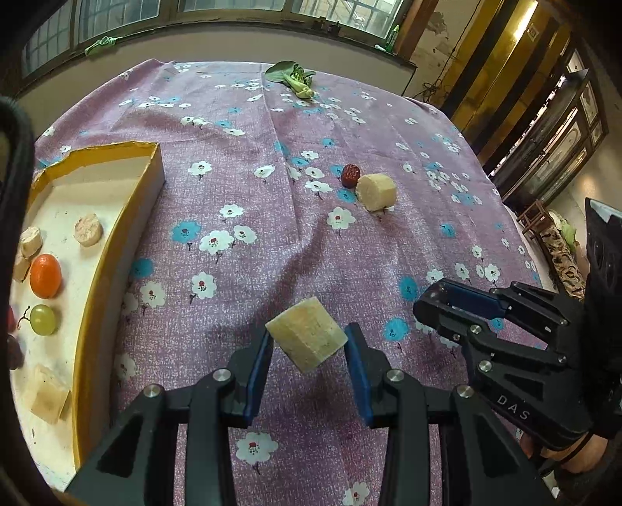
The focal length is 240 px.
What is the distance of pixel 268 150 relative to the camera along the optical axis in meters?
0.233

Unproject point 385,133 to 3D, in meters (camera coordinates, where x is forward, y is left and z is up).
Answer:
(0.360, -0.139, 0.240)

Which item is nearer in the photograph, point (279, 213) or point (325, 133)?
point (279, 213)

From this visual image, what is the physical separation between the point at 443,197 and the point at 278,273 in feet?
0.914

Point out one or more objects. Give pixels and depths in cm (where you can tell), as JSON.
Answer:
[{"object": "leafy green vegetable", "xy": [293, 79], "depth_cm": 35.5}, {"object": "orange fruit", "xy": [46, 276]}, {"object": "pale yellow fruit chunk", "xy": [307, 338], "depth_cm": 10.3}, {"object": "purple flowered tablecloth", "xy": [248, 155], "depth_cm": 23.0}, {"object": "red date", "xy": [350, 175], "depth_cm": 23.6}, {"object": "green grape", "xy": [42, 319]}]

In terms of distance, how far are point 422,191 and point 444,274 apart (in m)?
0.132

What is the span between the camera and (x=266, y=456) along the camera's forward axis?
0.111 metres

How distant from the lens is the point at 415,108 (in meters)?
0.516

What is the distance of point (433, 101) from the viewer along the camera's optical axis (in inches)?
42.69

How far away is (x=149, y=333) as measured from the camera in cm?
12.9

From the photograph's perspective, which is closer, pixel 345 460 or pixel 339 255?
pixel 345 460

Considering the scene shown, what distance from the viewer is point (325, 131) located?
0.298 metres

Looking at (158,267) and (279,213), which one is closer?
(158,267)

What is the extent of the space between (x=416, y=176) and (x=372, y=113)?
8.01 inches

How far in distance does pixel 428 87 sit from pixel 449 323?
159.2 centimetres

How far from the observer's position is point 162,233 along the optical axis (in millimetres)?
166

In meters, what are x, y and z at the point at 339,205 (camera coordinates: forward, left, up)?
(0.221, -0.031, 0.060)

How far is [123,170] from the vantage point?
17.1 centimetres
